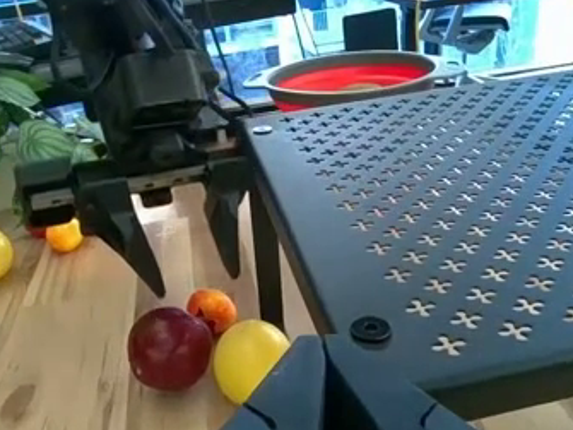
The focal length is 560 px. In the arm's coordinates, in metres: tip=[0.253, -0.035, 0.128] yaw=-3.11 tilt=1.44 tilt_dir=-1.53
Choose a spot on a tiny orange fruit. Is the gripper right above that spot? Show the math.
Tiny orange fruit: pixel (65, 240)
Where the gripper would land: (335, 403)
Gap right in the image ≈ -0.219 m
Gap up in the image ≈ 0.363 m
Image right, in the arm's axes = (cos(yaw), sin(yaw)) = (cos(-3.11), sin(-3.11)) = (-1.000, -0.032)
Image up, in the arm's axes = (-sin(yaw), cos(yaw)) = (0.032, -1.000)
Move = gap right × image right + gap up × image up = -0.219 × (-1.000, -0.032) + 0.363 × (0.032, -1.000) = (0.231, -0.356) m
Target = tip + move = (0.253, -0.035) + (0.231, -0.356) = (0.484, -0.391) m
Distance to move = √(0.231² + (-0.356)²) = 0.424 m
Lined up (within 0.02 m)? 0.424 ≥ 0.02, so no
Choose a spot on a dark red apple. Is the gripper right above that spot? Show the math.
Dark red apple: pixel (171, 334)
Where the gripper would land: (335, 403)
Gap right in the image ≈ -0.082 m
Gap up in the image ≈ 0.163 m
Image right, in the arm's axes = (cos(yaw), sin(yaw)) = (cos(-3.11), sin(-3.11)) = (-1.000, -0.032)
Image up, in the arm's axes = (-sin(yaw), cos(yaw)) = (0.032, -1.000)
Move = gap right × image right + gap up × image up = -0.082 × (-1.000, -0.032) + 0.163 × (0.032, -1.000) = (0.087, -0.160) m
Target = tip + move = (0.253, -0.035) + (0.087, -0.160) = (0.340, -0.195) m
Distance to move = √(0.087² + (-0.160)²) = 0.182 m
Lined up (within 0.02 m)? 0.182 ≥ 0.02, so no
